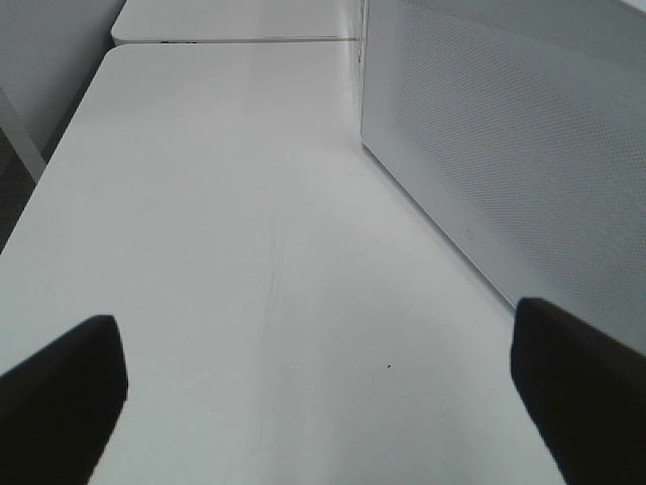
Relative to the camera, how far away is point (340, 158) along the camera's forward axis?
20.12 inches

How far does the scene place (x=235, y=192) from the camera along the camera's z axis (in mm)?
483

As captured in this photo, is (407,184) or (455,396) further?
(407,184)

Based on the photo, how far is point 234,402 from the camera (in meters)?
0.345

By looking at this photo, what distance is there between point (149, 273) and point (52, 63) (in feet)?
1.111

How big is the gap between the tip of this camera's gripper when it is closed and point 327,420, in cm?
23.7

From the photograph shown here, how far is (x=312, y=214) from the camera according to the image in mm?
460

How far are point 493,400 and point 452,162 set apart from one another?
0.581 feet

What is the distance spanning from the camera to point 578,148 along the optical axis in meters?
0.282

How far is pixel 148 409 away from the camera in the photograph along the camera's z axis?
343 mm

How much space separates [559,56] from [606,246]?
11.0 centimetres

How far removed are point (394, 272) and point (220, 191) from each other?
0.188m

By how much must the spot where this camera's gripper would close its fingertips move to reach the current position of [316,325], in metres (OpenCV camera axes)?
(-0.004, 0.049, 0.262)

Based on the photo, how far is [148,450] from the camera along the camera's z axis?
32.4 centimetres

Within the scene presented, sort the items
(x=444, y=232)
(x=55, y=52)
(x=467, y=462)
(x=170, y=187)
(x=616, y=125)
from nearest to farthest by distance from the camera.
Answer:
(x=616, y=125) < (x=467, y=462) < (x=444, y=232) < (x=170, y=187) < (x=55, y=52)

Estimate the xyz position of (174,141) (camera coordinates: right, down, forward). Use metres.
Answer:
(-0.158, -0.084, 0.538)

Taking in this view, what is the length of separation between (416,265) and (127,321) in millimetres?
236

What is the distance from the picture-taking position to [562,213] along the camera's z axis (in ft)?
1.017

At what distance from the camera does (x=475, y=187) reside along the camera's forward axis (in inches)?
14.94

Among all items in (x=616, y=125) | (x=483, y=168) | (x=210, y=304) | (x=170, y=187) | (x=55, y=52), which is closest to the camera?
(x=616, y=125)

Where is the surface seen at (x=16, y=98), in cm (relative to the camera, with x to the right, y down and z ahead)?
(-32.7, -13.1, 54.0)

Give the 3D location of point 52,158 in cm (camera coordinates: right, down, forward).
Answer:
(-28.0, -6.5, 52.5)

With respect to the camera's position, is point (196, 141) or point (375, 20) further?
point (196, 141)

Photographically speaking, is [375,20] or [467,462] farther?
[375,20]

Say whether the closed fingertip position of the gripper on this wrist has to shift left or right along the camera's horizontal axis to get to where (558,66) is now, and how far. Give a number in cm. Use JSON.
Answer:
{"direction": "right", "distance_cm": 13.0}

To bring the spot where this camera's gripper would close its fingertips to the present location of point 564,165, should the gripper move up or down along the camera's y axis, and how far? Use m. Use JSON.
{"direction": "up", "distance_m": 0.064}

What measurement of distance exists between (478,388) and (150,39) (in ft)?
1.968
